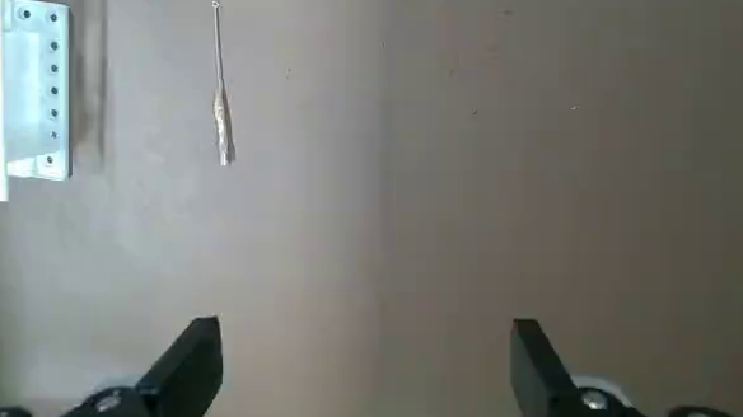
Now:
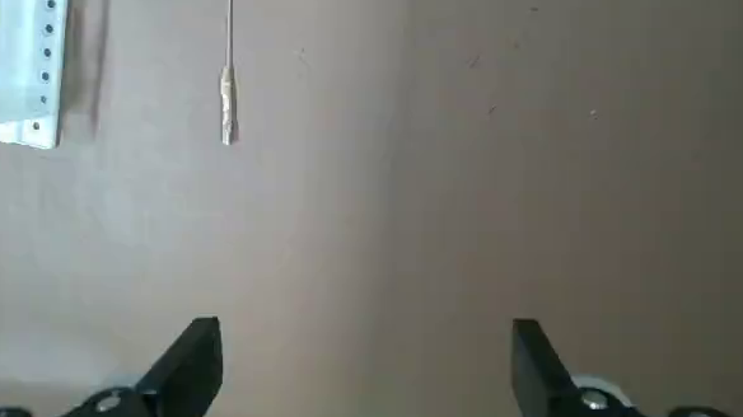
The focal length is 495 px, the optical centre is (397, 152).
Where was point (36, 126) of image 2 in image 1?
[49, 160]
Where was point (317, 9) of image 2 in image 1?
[299, 29]
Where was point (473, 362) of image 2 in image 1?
[477, 359]
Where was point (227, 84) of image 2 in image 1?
[220, 108]
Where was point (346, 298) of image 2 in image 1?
[349, 303]
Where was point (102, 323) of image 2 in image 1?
[124, 339]
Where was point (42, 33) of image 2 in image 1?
[48, 73]
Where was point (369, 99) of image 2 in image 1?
[355, 111]
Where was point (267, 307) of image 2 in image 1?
[275, 315]
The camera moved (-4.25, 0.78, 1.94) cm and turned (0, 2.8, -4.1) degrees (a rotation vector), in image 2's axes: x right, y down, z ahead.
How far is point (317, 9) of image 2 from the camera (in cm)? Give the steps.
Match in image 1: (299, 29)
Lens distortion: small
With the camera's turn undone = (299, 29) rotated by (0, -2.8, 4.1) degrees = (283, 20)
Disparity in x = 283 - 317 = -34 px
Pixels from centre = 283 - 397 = -114 px
Depth = (focal length * move right - pixels from centre * move ahead) / disparity = (495 * (-4.25) - (-114) * 1.94) / (-34) = (-2103.75 - (-221.16)) / (-34) = -1882.59 / (-34) = 55.4 cm
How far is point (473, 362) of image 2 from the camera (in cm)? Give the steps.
Match in image 1: (477, 359)
Lens distortion: small
With the camera's turn undone = (477, 359) rotated by (0, -2.8, 4.1) degrees = (438, 362)
Disparity in x = 438 - 473 = -35 px
Pixels from centre = 438 - 397 = 41 px
Depth = (focal length * move right - pixels from centre * move ahead) / disparity = (495 * (-4.25) - 41 * 1.94) / (-35) = (-2103.75 - 79.54) / (-35) = -2183.29 / (-35) = 62.4 cm
